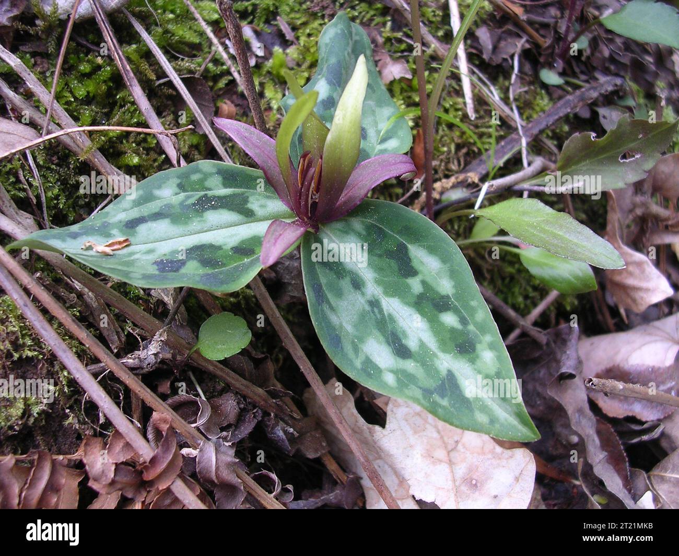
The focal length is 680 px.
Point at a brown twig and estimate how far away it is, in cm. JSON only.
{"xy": [321, 391], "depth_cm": 19.6}
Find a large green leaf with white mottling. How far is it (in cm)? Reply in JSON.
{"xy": [178, 229], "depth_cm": 18.3}
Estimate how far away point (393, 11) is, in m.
0.270
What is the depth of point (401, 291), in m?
0.182
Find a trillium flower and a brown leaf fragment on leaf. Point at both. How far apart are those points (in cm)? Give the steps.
Trillium flower: at (317, 164), depth ~ 18.3 cm
Brown leaf fragment on leaf: at (430, 458), depth ~ 20.4 cm
Gap across the image ~ 9.2 cm
Depth gap = 20.4 - 18.3 = 2.1 cm
Distance = sqrt(gap across the image**2 + depth gap**2) = sqrt(9.2**2 + 2.1**2) = 9.4 cm
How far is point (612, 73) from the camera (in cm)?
28.7
